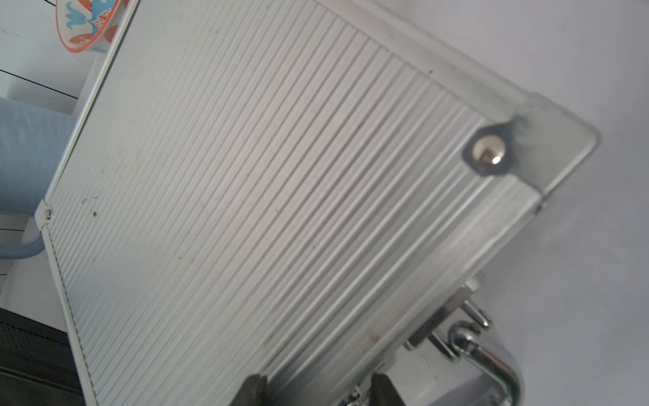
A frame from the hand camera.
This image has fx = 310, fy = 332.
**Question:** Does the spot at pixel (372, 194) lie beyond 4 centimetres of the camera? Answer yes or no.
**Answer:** yes

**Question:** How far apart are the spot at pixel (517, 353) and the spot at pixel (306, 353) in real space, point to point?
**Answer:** 7.9 centimetres

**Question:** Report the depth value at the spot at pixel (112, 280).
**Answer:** 14.3 centimetres

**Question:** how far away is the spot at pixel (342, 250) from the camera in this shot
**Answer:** 8.6 centimetres

